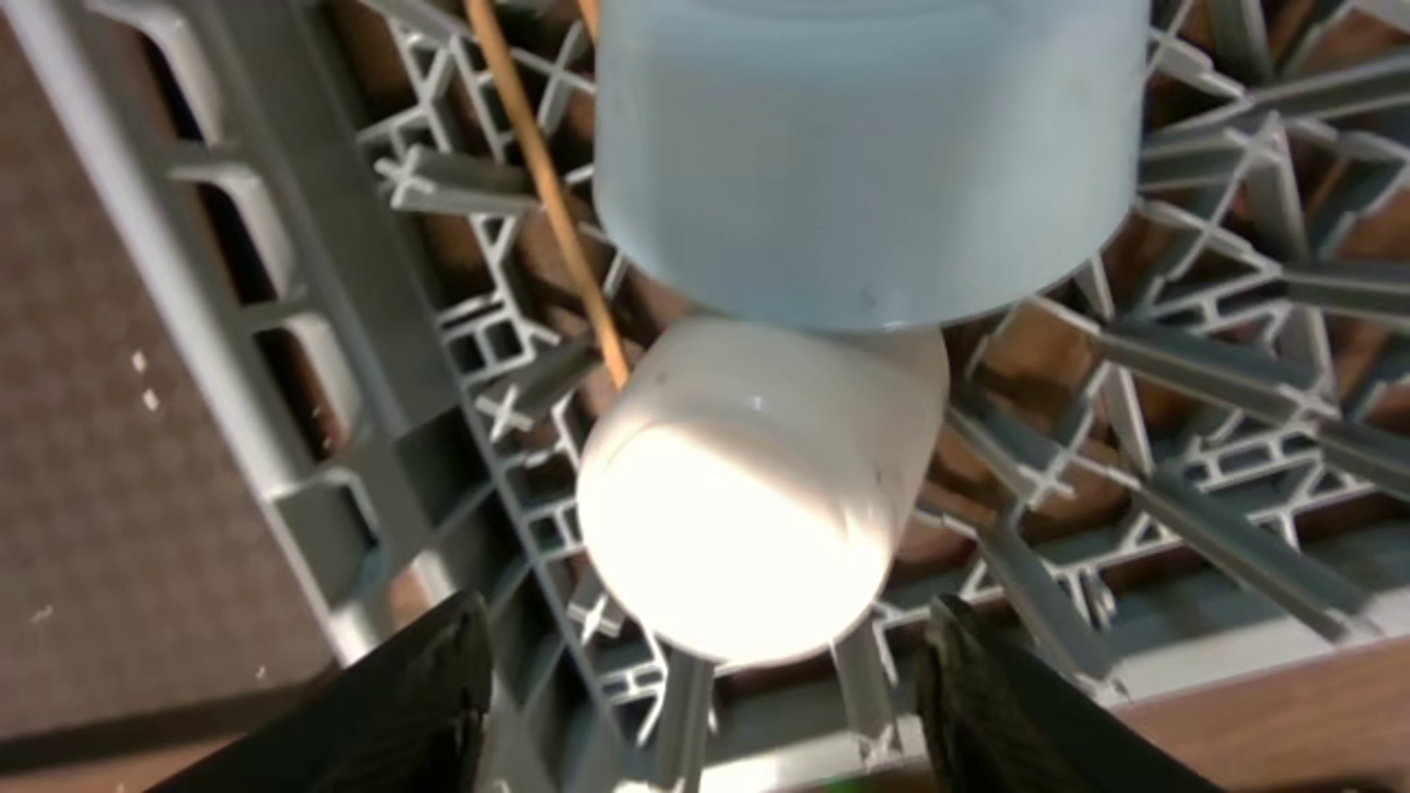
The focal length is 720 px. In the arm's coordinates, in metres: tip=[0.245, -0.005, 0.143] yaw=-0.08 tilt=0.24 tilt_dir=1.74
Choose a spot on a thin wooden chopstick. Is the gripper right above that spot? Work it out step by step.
Thin wooden chopstick: pixel (540, 183)
Spot straight below the gripper: (710, 551)
Gap right in the picture ~ -0.056 m
Gap up in the picture ~ 0.073 m
Picture right, in the arm's axes = (cos(yaw), sin(yaw)) = (cos(-0.08), sin(-0.08)) = (0.997, -0.080)
Picture up, in the arm's axes = (-sin(yaw), cos(yaw)) = (0.080, 0.997)
Move = gap right * picture right + gap up * picture up = -0.056 * (0.997, -0.080) + 0.073 * (0.080, 0.997) = (-0.050, 0.077) m
Target = tip + move = (0.245, -0.005) + (-0.050, 0.077) = (0.195, 0.072) m
Distance to move = sqrt((-0.050)**2 + 0.077**2) = 0.092 m
Lined up (within 0.02 m)? 0.092 >= 0.02, so no
